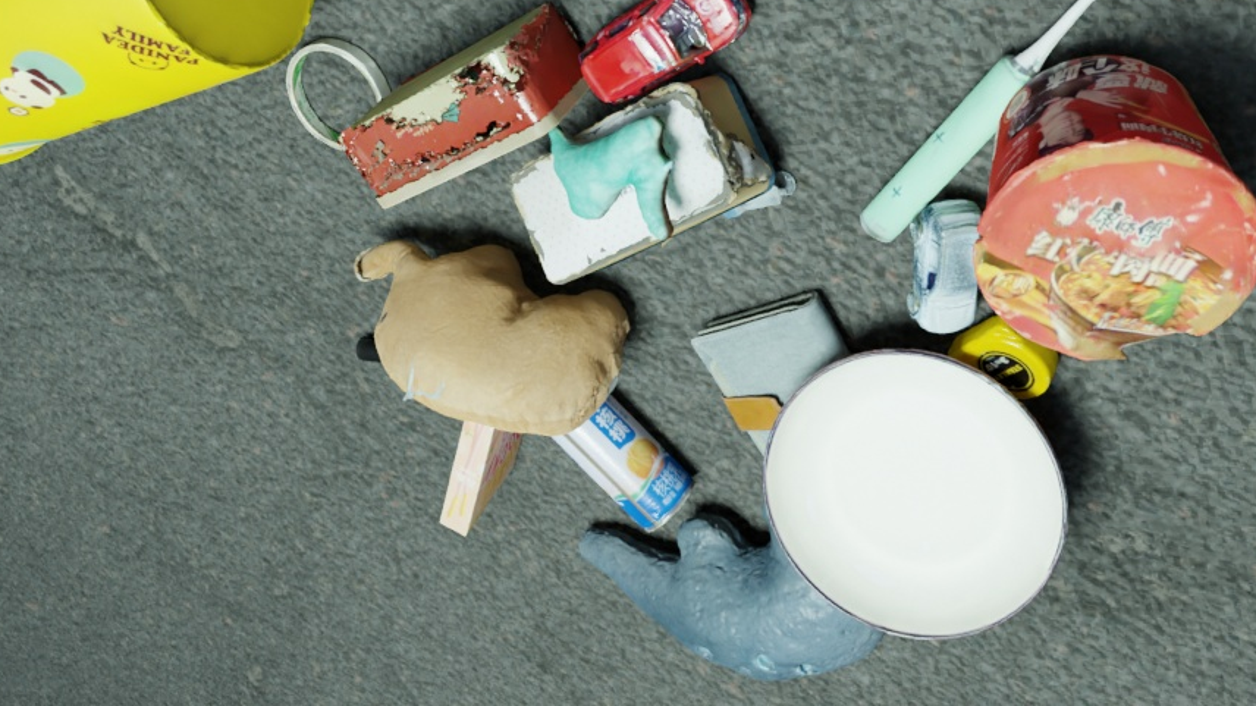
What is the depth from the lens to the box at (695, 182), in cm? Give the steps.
Edges: (522, 222), (752, 125)
True span across the line of sight ≈ 16.1 cm
Apparent span = √((752 − 522)² + (222 − 125)²) = 250 px
Focal length ≈ 1350 px
Distance = focal length × true span / apparent span = 1350 × 16.1 / 250 = 86.9 cm
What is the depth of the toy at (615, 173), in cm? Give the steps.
Edges: (654, 116), (654, 240)
True span across the line of sight ≈ 7.5 cm
Apparent span = 240 − 116 = 124 px
Distance = focal length × true span / apparent span = 1350 × 7.5 / 124 = 81.7 cm
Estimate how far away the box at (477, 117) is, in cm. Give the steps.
Edges: (359, 173), (581, 46)
True span across the line of sight ≈ 16.8 cm
Apparent span = √((581 − 359)² + (173 − 46)²) = 256 px
Distance = focal length × true span / apparent span = 1350 × 16.8 / 256 = 88.6 cm
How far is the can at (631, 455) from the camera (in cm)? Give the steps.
Edges: (587, 420), (678, 511)
True span across the line of sight ≈ 9.6 cm
Apparent span = √((678 − 587)² + (511 − 420)²) = 129 px
Distance = focal length × true span / apparent span = 1350 × 9.6 / 129 = 100.5 cm
